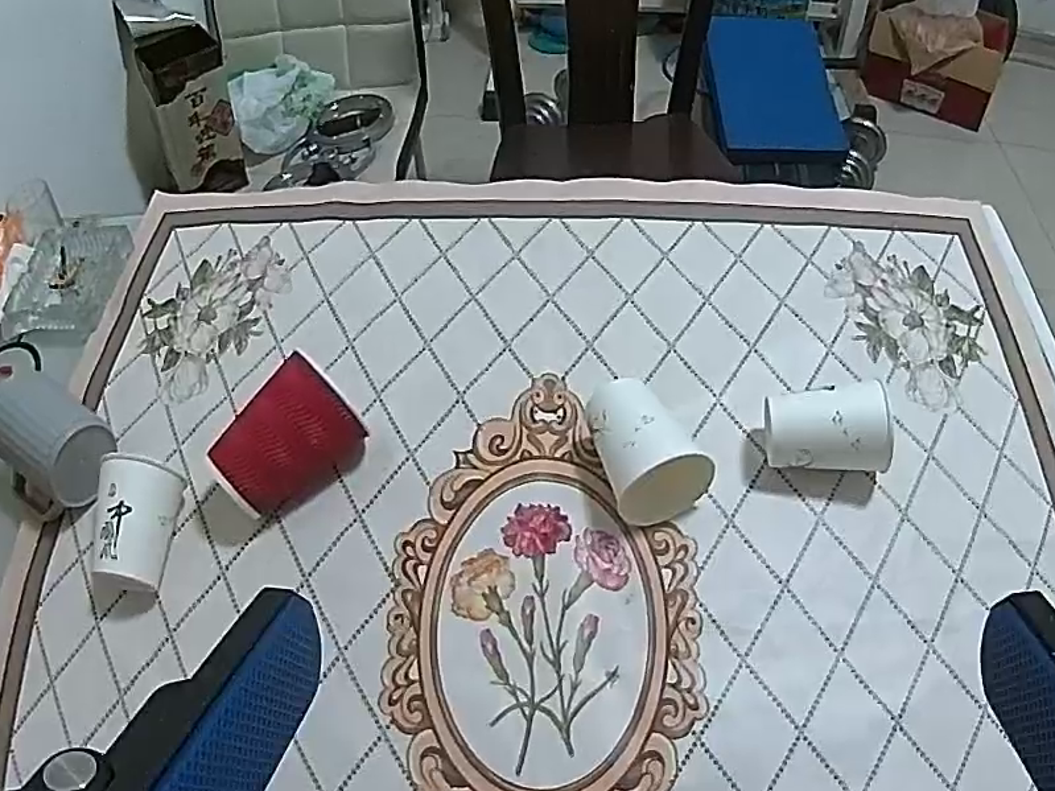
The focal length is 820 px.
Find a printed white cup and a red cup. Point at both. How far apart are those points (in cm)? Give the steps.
Printed white cup: pixel (658, 468), depth ≈ 54.3 cm
Red cup: pixel (292, 437), depth ≈ 54.1 cm
Difference across the image ≈ 26.1 cm
Depth difference = 54.3 − 54.1 = 0.2 cm
Straight-line distance = √(difference across the image² + depth difference²) = √(26.1² + 0.2²) = 26.1 cm
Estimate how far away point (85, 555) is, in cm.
52.8
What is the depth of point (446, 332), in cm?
68.7
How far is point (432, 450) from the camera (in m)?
0.616
